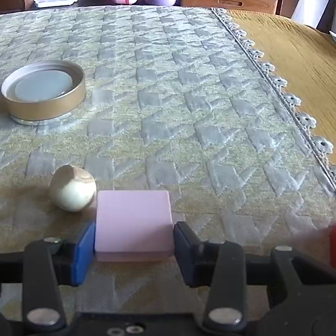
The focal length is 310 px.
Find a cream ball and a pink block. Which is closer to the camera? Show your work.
Cream ball: at (72, 188), depth ≈ 17.2 cm
Pink block: at (134, 223), depth ≈ 14.3 cm
Depths: 14.3 < 17.2
Closer: pink block
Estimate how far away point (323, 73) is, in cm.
33.3
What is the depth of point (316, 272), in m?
0.072
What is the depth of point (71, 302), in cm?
14.4
